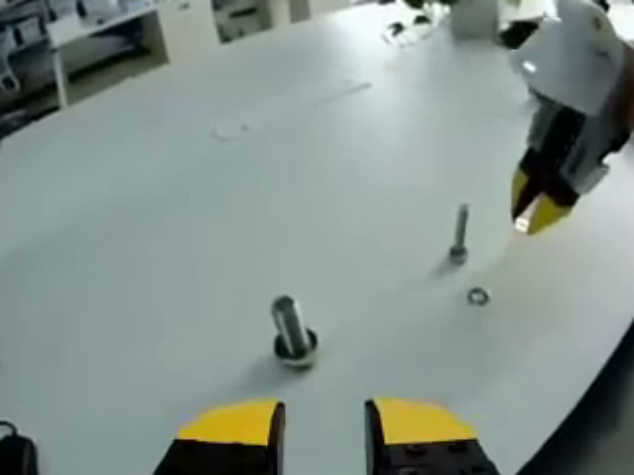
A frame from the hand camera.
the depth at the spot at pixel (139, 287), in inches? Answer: 16.5 in
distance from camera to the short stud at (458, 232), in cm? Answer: 37.1 cm
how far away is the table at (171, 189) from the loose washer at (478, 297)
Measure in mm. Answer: 419 mm
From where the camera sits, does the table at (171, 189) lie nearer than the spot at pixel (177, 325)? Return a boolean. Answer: False
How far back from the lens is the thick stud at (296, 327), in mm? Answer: 306 mm
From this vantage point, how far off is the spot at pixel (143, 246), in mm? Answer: 470 mm
